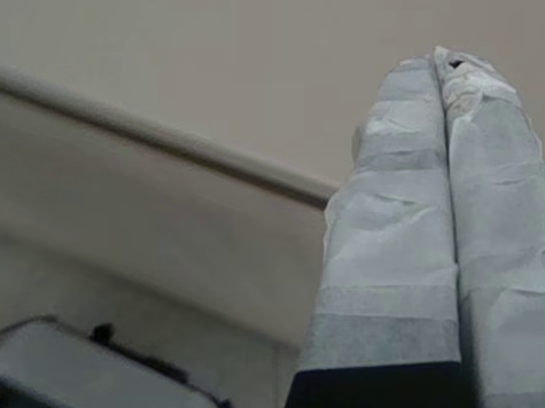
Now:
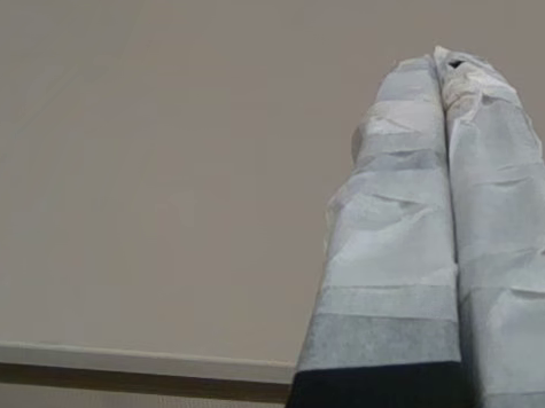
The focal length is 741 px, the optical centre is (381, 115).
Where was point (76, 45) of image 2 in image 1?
out of view
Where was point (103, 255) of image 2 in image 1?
[290, 47]
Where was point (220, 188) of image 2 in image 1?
[425, 0]
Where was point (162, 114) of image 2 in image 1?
out of view
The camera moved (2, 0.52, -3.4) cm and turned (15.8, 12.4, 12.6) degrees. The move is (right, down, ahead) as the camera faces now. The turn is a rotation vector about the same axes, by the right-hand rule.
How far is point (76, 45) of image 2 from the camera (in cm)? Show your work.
Match in image 1: out of view, so can't triangulate
Depth by eye ~ 30.4 cm
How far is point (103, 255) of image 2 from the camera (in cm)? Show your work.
Match in image 1: (290, 47)
Lens distortion: small
Without the rotation = (290, 47) rotated by (-15.8, -12.4, -12.6) degrees = (127, 296)
Parallax in y = 296 - 255 = 41 px
Pixels from centre = 296 - 115 = 181 px
Depth = (focal length * move down - pixels from centre * move ahead) / parallax = (741 * 0.52 - 181 * (-3.4)) / 41 = (385.32 - (-615.4)) / 41 = 1000.72 / 41 = 24.4 cm
